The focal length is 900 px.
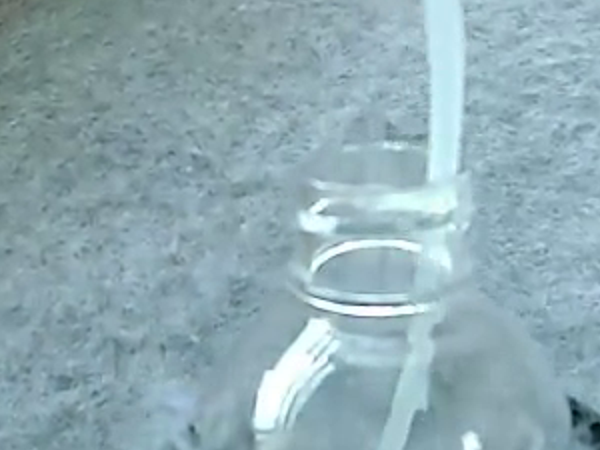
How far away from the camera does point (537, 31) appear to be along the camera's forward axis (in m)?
0.324

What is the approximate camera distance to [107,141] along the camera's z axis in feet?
1.053

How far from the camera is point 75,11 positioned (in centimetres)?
38.5

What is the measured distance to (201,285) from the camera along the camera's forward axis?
0.865 feet

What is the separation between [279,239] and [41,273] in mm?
75

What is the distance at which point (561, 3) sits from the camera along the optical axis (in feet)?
1.092

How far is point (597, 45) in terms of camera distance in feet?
1.023

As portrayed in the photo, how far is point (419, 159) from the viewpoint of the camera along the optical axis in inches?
11.00

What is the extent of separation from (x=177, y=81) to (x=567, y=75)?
0.454 ft

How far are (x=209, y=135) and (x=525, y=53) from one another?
0.112 meters

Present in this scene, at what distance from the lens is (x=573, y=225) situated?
0.257 m

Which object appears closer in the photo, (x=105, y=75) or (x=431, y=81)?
(x=431, y=81)

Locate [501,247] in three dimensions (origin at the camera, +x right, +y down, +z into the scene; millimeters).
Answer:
(57, 6, 255)

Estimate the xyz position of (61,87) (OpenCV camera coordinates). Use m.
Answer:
(-0.091, -0.052, 0.349)

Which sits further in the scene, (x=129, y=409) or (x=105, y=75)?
(x=105, y=75)

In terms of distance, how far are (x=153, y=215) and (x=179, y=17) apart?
0.371 ft

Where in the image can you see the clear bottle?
(365, 433)
